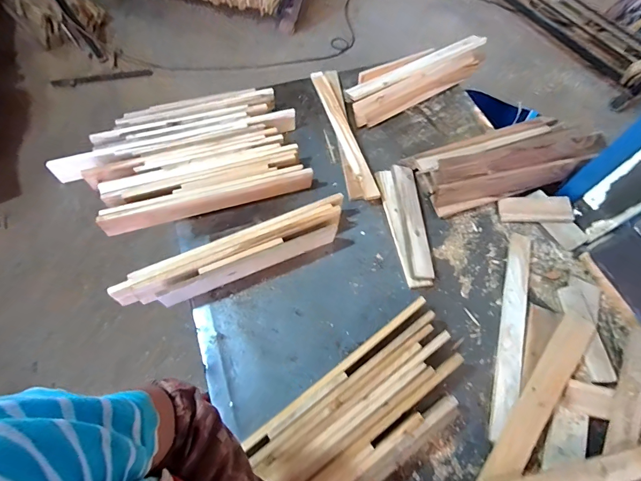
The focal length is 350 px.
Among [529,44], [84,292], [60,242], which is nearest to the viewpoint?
[84,292]

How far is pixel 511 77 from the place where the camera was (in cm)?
205.0

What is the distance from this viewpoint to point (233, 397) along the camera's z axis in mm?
702

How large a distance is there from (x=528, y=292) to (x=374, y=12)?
81.53 inches

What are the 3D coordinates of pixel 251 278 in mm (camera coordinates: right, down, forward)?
(-165, 90, 824)

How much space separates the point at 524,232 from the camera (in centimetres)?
90.5

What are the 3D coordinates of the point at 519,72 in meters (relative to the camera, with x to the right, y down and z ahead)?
(1.217, -1.029, 2.096)

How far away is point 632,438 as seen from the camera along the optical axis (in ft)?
2.200

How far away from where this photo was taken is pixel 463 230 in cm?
91.1

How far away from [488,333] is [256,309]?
0.532m

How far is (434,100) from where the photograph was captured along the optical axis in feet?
3.713

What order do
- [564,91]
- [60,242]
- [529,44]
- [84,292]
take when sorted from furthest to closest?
[529,44], [564,91], [60,242], [84,292]

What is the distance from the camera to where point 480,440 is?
0.687 meters

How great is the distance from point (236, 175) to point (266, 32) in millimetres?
1759

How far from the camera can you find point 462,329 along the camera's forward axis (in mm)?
786

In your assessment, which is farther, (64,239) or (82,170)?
(64,239)

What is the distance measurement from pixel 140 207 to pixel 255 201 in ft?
0.899

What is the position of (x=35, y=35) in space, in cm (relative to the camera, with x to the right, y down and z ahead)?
(-167.2, -120.5, 202.8)

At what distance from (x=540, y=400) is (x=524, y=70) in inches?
84.12

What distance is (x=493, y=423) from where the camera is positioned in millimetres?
695

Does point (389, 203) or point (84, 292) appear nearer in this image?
point (389, 203)

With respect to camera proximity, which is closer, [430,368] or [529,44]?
[430,368]

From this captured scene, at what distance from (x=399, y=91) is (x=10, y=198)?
6.034 feet
